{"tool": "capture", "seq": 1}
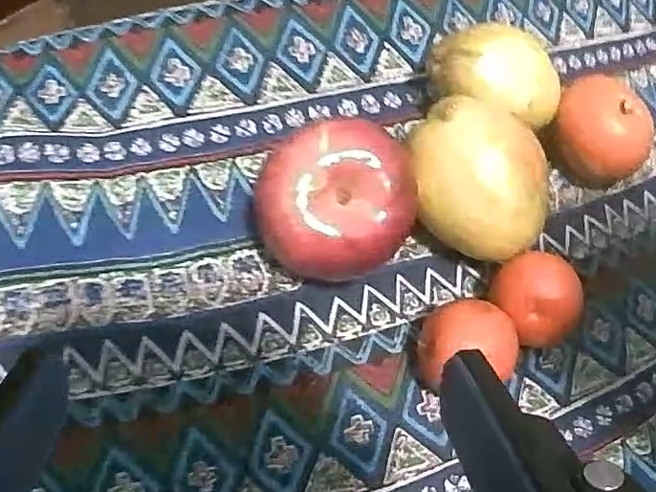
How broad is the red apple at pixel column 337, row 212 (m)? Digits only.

0.068

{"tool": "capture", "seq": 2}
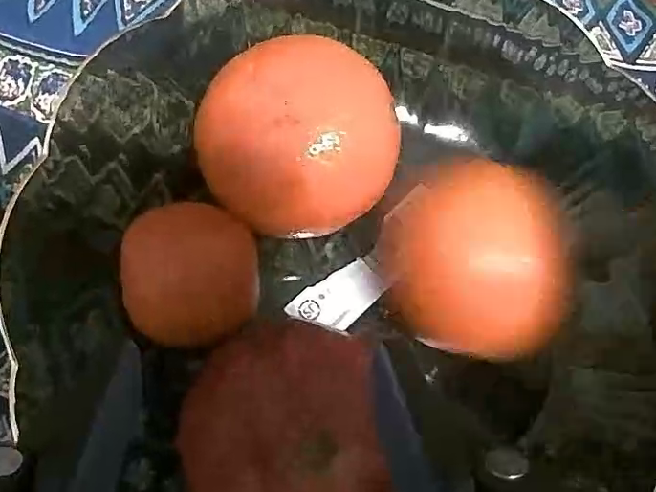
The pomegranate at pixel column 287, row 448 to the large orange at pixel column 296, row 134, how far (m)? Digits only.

0.087

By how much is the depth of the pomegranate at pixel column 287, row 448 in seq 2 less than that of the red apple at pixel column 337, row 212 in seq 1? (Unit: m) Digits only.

0.101

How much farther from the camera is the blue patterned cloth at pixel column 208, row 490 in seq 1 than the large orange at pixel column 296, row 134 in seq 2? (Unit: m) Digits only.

0.051

